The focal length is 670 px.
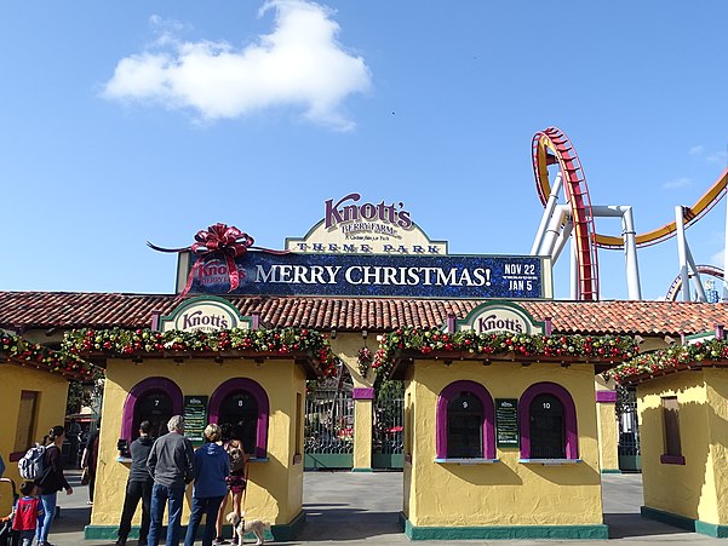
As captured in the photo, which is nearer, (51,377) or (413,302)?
(51,377)

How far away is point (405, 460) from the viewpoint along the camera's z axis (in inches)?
469

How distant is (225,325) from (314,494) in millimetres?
7136

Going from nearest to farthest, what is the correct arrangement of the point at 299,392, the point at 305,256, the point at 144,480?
the point at 144,480
the point at 299,392
the point at 305,256

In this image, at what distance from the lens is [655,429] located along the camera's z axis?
1245 cm

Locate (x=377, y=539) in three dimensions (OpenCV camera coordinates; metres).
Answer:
(0.21, 4.14, 10.35)

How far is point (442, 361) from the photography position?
10.6m

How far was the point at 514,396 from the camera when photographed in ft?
34.8

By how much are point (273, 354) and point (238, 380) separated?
82cm

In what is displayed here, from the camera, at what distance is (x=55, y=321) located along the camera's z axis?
789 inches

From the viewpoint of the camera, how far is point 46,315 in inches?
815

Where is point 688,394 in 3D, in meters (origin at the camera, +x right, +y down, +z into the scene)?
(5.64, 2.11, 11.32)

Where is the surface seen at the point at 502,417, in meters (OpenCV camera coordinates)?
(2.21, 2.30, 10.53)

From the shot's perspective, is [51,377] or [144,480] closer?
[144,480]

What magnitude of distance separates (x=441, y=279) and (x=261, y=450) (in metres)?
14.9

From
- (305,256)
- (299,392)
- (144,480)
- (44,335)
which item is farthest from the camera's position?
(305,256)

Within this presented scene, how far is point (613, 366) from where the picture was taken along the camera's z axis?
10.7 meters

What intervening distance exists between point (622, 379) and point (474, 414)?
172 inches

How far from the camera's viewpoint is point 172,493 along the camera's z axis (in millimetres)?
8176

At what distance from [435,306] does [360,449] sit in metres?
5.27

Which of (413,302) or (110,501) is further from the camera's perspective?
(413,302)

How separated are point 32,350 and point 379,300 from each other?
1367 cm

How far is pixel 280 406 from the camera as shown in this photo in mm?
10576
